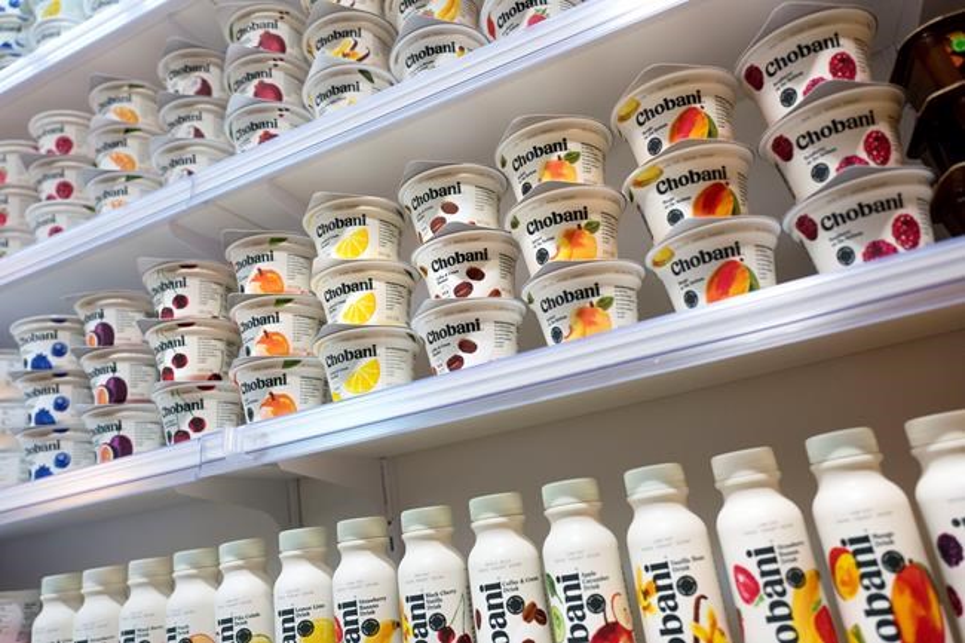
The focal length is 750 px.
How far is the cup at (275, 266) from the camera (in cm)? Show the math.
Endpoints: (224, 256), (315, 256)
Actual span ~ 8.6 cm
Span in the image = 315 - 224 = 91 px
Distance = focal length * actual span / span in the image = 750 * 8.6 / 91 = 70.9 cm
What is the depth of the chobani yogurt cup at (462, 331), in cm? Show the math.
Endpoints: (411, 325), (523, 321)
Actual span ~ 9.2 cm
Span in the image = sqrt((523 - 411)**2 + (325 - 321)**2) = 112 px
Distance = focal length * actual span / span in the image = 750 * 9.2 / 112 = 61.6 cm
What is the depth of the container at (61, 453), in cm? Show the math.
Endpoints: (22, 453), (94, 453)
Actual span ~ 7.7 cm
Span in the image = 94 - 22 = 72 px
Distance = focal length * actual span / span in the image = 750 * 7.7 / 72 = 80.2 cm
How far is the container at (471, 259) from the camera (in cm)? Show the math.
Endpoints: (411, 261), (518, 259)
Actual span ~ 9.0 cm
Span in the image = sqrt((518 - 411)**2 + (261 - 259)**2) = 107 px
Distance = focal length * actual span / span in the image = 750 * 9.0 / 107 = 63.1 cm
